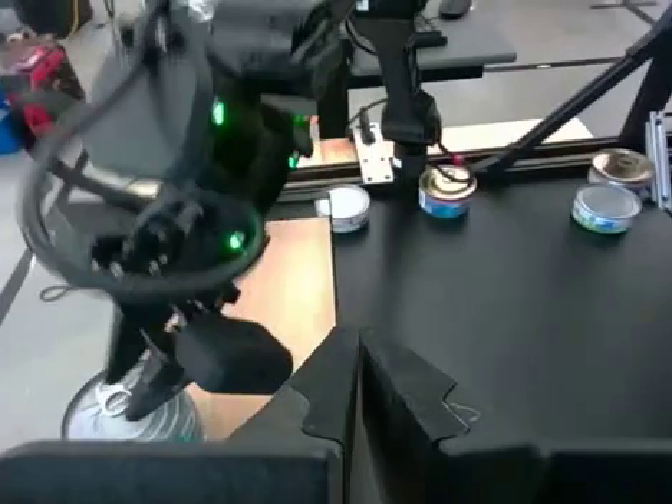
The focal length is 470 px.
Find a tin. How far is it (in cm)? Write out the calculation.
Location: (445, 193)
Endpoints: (420, 192), (473, 192)
Size in pixels = 473 - 420 = 53 px
Real size ~ 8.0 cm
Depth = focal length * real size / size in pixels = 470 * 8.0 / 53 = 70.9 cm
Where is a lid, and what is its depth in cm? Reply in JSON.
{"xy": [623, 165], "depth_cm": 71.5}
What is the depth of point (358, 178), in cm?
81.5
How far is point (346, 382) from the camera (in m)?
0.075
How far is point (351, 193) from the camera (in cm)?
74.1
